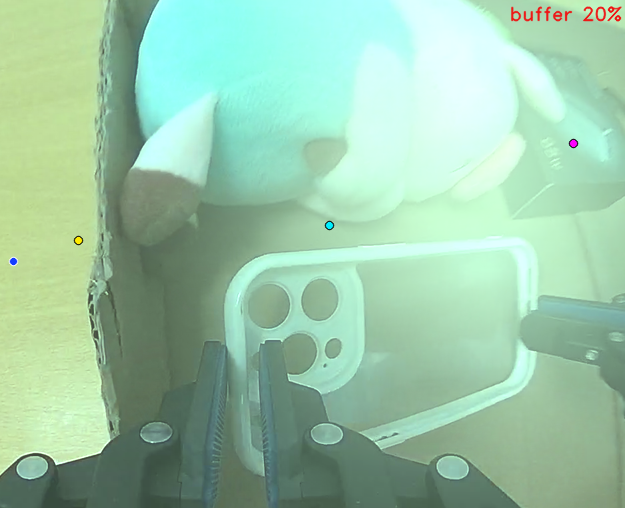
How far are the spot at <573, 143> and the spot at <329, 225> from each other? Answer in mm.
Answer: about 138 millimetres
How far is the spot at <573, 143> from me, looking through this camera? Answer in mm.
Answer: about 176 millimetres
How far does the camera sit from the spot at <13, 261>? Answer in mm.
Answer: about 150 millimetres
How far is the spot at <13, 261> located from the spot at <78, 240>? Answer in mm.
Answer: about 34 millimetres
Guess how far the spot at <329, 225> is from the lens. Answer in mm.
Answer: about 178 millimetres
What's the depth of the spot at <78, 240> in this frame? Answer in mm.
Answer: about 161 millimetres
